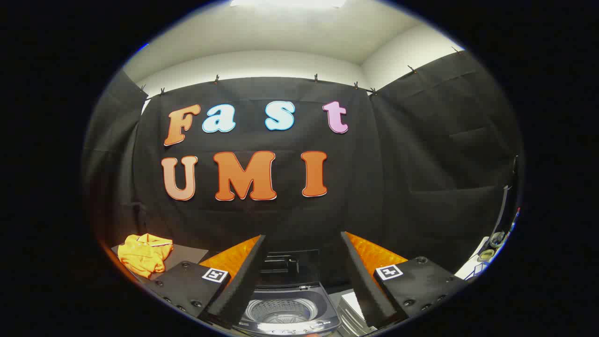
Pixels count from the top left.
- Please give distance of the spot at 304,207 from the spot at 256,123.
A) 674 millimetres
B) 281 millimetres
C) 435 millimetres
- A
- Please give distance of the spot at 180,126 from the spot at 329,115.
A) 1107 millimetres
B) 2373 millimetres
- A
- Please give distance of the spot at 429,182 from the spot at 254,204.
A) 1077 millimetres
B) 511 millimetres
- A
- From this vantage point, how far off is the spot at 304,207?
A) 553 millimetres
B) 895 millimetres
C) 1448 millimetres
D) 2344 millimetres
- B
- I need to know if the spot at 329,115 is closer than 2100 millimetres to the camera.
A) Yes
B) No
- A
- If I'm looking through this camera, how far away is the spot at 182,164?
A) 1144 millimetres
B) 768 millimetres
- B
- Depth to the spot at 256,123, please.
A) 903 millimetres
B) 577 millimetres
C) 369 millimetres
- A
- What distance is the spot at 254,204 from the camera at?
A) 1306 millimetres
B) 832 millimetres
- B
